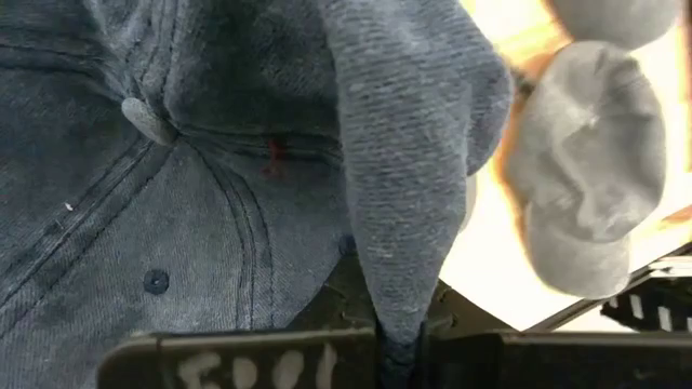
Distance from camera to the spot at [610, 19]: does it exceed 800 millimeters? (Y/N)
N
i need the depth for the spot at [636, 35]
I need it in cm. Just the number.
35
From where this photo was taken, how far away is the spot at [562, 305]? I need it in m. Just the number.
0.43
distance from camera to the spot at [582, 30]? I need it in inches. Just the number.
14
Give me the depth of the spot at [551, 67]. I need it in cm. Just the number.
34
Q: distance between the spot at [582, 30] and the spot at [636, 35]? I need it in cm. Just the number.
5
